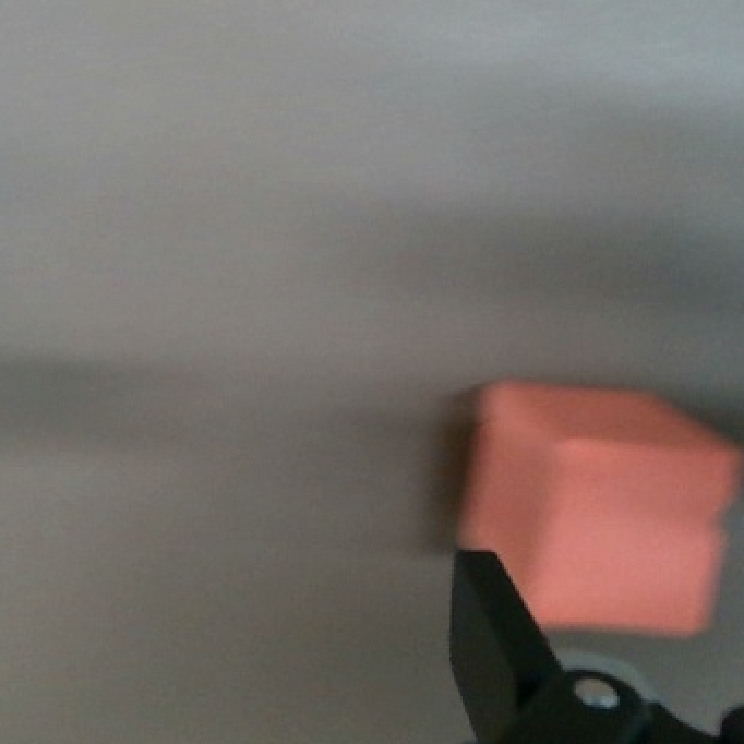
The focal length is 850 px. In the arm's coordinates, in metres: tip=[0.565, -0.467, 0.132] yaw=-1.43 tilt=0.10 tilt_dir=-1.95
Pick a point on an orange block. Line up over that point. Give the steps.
Orange block: pixel (596, 487)
Spot straight below the gripper: (195, 401)
Gap right in the image ≈ 0.119 m
Gap up in the image ≈ -0.016 m
Image right, in the arm's axes = (cos(yaw), sin(yaw)) = (cos(-1.43), sin(-1.43)) = (0.140, -0.990)
Image up, in the arm's axes = (-sin(yaw), cos(yaw)) = (0.990, 0.140)
Move = gap right × image right + gap up × image up = 0.119 × (0.140, -0.990) + (-0.016) × (0.990, 0.140) = (0.001, -0.120) m
New position = tip + move = (0.565, -0.467) + (0.001, -0.120) = (0.566, -0.587) m
Length of the move = √(0.001² + (-0.120)²) = 0.120 m
Already lined up (within 0.02 m)? 0.120 ≥ 0.02, so no
